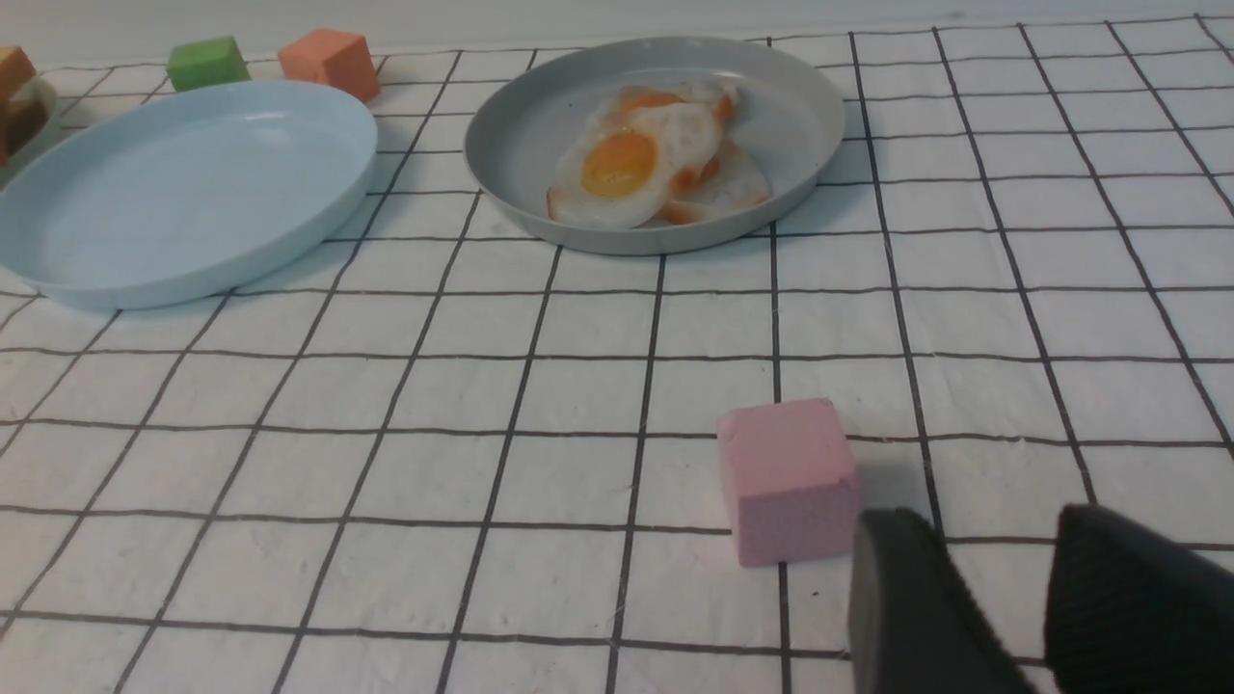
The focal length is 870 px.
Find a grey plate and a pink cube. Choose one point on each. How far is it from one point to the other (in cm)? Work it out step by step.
Grey plate: pixel (786, 128), depth ≈ 45.3 cm
Pink cube: pixel (786, 456), depth ≈ 25.0 cm
Gap in the image plane ≈ 15.2 cm
Depth gap = 45.3 − 25.0 = 20.3 cm
Total distance = √(gap in the image plane² + depth gap²) = √(15.2² + 20.3²) = 25.4 cm
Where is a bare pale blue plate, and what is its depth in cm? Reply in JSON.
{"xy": [177, 200], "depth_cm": 45.7}
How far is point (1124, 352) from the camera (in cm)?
32.0
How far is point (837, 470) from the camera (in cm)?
24.5
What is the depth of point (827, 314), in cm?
35.0
